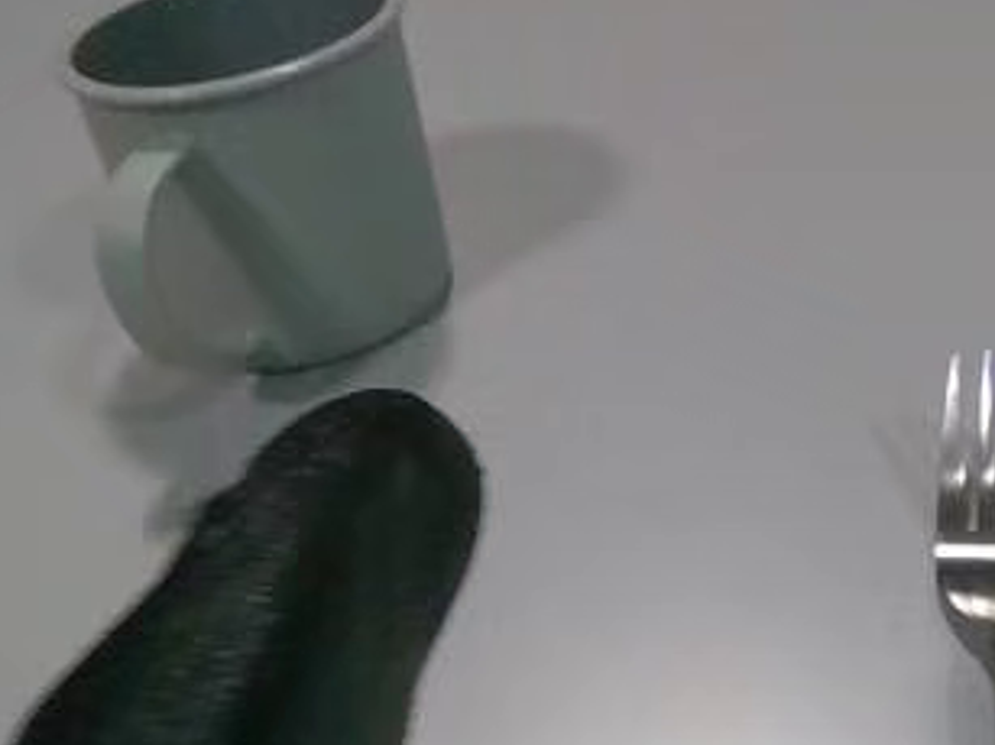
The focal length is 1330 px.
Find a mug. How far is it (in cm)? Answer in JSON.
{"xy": [267, 231], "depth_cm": 30.2}
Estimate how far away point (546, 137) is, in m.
0.419
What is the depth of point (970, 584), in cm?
24.7
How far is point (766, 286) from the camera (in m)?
0.341
